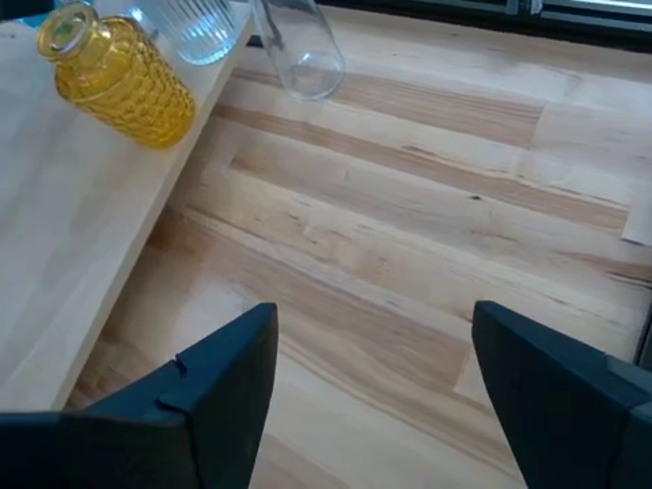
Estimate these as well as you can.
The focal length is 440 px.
Which of these two is further from the camera: pixel (194, 276), pixel (448, 277)? Answer in JSON.
Answer: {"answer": "pixel (194, 276)"}
I want to know how far pixel (448, 277) is from pixel (408, 95). [cm] Round it. Answer in JSON.
Answer: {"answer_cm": 16}
How far would I have to move to get from pixel (588, 78) to pixel (606, 432) in a straight line in cm? Round it. Answer in JSON.
Answer: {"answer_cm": 34}
Note to self: check how much farther pixel (106, 121) is from the camera than pixel (606, 432). [cm] Round it. Answer in JSON.
Answer: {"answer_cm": 26}
Tell me which of pixel (201, 163) and pixel (588, 78) sits nearer to the lens. Answer in JSON.
Answer: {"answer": "pixel (588, 78)"}
At what distance from the camera does pixel (408, 95) appear in cm? Round it. Answer in JSON.
Answer: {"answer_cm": 36}
